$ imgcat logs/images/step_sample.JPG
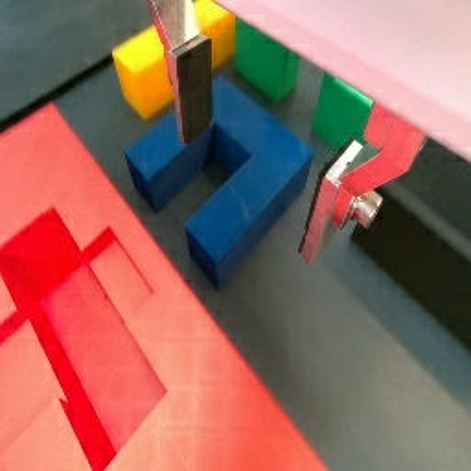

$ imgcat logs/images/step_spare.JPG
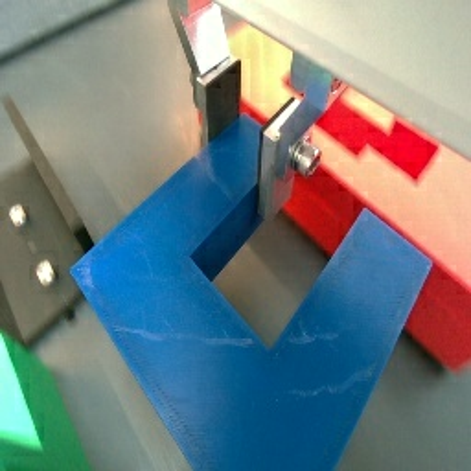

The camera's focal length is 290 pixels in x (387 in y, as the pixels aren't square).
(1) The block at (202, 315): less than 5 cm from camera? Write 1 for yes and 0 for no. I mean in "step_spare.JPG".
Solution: 0
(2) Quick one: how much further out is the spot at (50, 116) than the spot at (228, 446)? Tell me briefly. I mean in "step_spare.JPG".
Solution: The spot at (50, 116) sits 18.9 cm further back.
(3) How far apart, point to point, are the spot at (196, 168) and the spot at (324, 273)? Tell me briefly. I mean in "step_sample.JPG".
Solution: Best guess: 11.7 cm.
